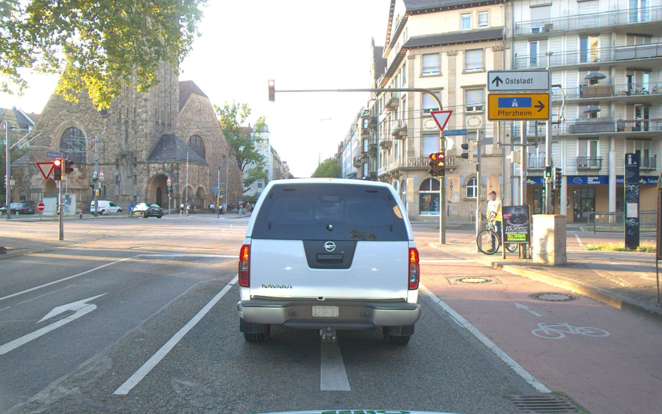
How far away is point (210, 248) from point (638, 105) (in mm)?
42267

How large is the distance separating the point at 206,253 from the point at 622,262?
10.7 m

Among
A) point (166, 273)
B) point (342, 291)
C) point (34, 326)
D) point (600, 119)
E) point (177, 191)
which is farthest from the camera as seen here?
point (177, 191)

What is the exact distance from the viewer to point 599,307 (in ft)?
25.8

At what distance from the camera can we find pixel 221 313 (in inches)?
298

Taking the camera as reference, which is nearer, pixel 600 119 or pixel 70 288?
pixel 70 288

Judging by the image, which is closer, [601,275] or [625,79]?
[601,275]

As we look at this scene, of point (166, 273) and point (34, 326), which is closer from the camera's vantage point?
point (34, 326)

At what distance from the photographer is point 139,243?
20942 millimetres

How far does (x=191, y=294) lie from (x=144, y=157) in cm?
7242

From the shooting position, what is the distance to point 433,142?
51.2 metres

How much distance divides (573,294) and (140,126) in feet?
248

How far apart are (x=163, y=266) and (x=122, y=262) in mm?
1646

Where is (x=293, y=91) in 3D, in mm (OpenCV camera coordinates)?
(-1714, -4235, 22126)

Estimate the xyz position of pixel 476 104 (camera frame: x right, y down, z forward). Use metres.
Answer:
(12.54, -8.47, 49.83)

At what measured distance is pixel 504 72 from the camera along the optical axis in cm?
1359

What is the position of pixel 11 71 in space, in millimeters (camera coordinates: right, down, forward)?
(-14568, -5648, 24959)

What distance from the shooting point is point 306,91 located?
21921mm

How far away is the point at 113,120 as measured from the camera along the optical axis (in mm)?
78827

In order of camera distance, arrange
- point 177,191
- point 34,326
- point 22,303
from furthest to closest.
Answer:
point 177,191 > point 22,303 > point 34,326

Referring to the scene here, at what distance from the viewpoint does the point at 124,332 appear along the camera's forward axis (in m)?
6.55

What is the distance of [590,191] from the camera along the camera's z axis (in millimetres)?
50354

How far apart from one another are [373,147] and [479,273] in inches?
2637
